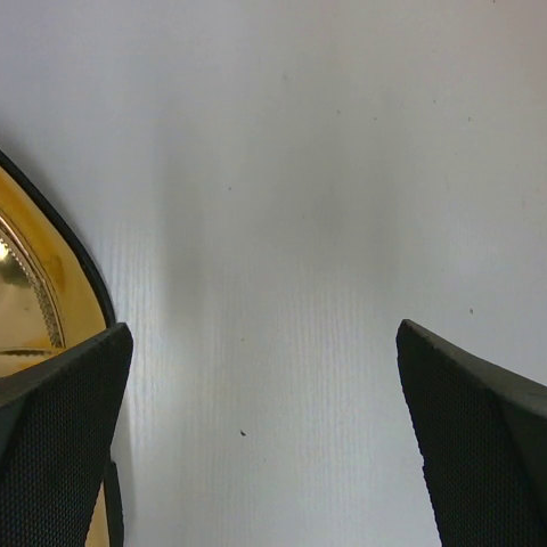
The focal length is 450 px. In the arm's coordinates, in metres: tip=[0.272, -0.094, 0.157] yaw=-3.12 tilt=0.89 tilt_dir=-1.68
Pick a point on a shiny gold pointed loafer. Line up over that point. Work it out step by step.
Shiny gold pointed loafer: at (6, 291)
Going straight down, the gripper lands at: (227, 304)
Gap right in the image ≈ -0.118 m
Gap up in the image ≈ 0.012 m
Image right, in the arm's axes = (cos(yaw), sin(yaw)) = (cos(-3.12), sin(-3.12)) = (-1.000, -0.022)
Image up, in the arm's axes = (-sin(yaw), cos(yaw)) = (0.022, -1.000)
Move = gap right × image right + gap up × image up = -0.118 × (-1.000, -0.022) + 0.012 × (0.022, -1.000) = (0.118, -0.009) m
Target = tip + move = (0.272, -0.094) + (0.118, -0.009) = (0.390, -0.103) m
Length of the move = √(0.118² + (-0.009)²) = 0.118 m
Already lined up (within 0.02 m)? 0.118 ≥ 0.02, so no
